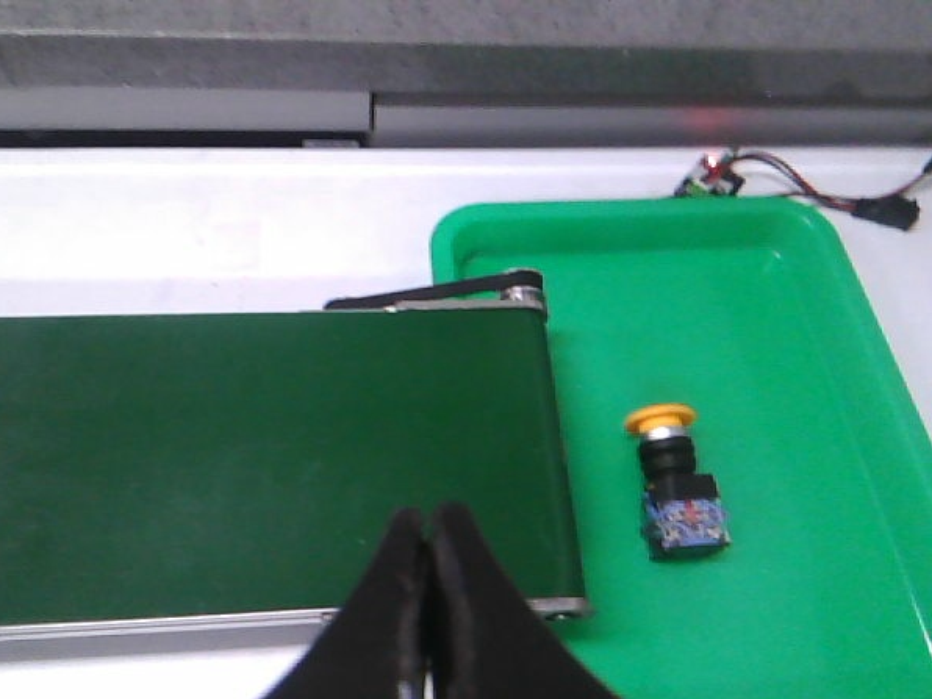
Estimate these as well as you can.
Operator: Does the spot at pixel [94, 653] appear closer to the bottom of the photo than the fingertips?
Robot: Yes
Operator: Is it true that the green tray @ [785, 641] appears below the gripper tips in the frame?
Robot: Yes
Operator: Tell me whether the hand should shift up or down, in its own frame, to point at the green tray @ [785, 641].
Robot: Down
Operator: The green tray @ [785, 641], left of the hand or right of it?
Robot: Right
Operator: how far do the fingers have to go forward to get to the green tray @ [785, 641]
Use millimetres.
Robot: 215 mm
